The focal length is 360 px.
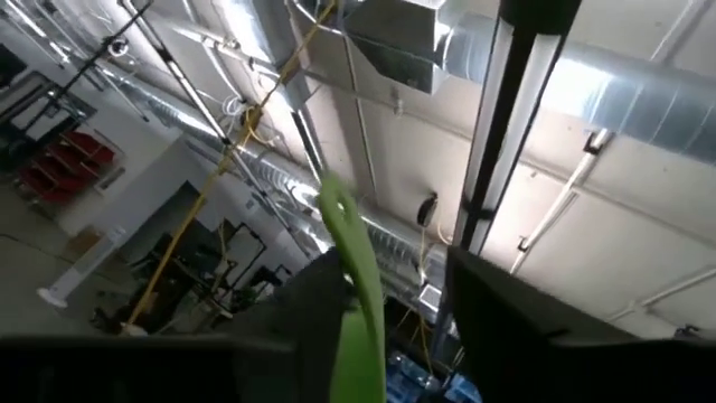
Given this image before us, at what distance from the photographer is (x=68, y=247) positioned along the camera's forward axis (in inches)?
171.73

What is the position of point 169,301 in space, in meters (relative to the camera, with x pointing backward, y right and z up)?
(-4.070, -2.164, -1.092)

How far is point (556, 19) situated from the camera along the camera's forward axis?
37.22 inches

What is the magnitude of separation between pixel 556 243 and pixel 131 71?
564.3cm

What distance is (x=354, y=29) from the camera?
1921 mm

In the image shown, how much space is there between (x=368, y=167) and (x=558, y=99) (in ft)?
8.45

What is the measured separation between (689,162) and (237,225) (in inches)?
191.43

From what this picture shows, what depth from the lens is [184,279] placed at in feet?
13.48

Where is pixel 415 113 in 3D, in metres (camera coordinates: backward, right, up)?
(-2.903, 0.438, 0.732)

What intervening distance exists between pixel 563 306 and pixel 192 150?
6187 millimetres

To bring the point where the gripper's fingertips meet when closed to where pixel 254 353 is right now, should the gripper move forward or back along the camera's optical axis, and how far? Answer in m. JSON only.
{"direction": "back", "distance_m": 0.066}

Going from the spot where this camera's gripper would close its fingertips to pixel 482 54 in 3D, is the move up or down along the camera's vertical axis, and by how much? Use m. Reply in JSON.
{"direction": "up", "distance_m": 0.697}

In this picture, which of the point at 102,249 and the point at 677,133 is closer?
the point at 677,133

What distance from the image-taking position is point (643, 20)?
1484 millimetres

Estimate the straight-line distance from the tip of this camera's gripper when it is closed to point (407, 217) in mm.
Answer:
4276

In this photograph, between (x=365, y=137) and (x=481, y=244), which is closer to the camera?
(x=481, y=244)

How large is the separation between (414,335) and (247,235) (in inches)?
113.46

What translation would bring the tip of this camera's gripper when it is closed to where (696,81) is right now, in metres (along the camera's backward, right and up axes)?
(-1.191, 1.206, 0.468)

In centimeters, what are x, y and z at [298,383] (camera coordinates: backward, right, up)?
(-6.1, -1.1, -3.0)

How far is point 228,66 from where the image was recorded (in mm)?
3901

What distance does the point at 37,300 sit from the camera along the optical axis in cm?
330.8

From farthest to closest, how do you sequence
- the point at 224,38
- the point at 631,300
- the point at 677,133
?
the point at 224,38, the point at 631,300, the point at 677,133

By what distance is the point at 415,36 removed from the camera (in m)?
1.71

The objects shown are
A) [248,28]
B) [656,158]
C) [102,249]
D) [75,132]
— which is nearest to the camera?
[656,158]

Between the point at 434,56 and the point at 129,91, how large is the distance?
5025 mm

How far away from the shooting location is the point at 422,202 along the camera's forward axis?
3858 mm

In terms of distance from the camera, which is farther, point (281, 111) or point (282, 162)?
point (282, 162)
